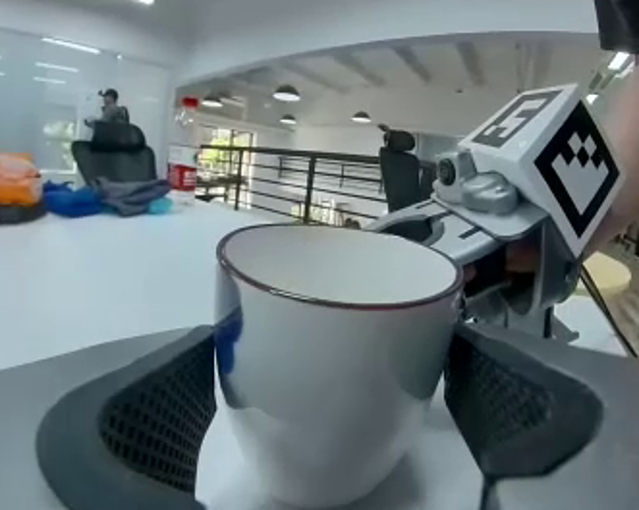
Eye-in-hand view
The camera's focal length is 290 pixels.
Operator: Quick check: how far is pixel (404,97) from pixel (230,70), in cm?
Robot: 375.1 cm
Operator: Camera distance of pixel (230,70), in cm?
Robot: 365.6 cm
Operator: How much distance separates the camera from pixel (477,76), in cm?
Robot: 476.4 cm
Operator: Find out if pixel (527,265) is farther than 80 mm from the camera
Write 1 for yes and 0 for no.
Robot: 1
